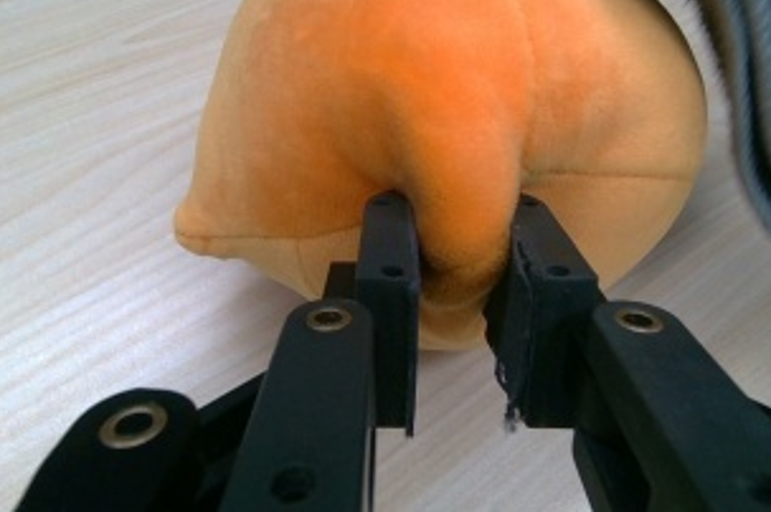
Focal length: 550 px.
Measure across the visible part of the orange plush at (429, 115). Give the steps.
Real size ≈ 11.4 cm
Opposite edges: (228, 33), (674, 216)
Apparent size = √((674 − 228)² + (216 − 33)²) = 482 px
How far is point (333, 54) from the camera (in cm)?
11.6
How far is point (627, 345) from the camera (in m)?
0.066
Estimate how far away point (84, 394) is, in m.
0.165
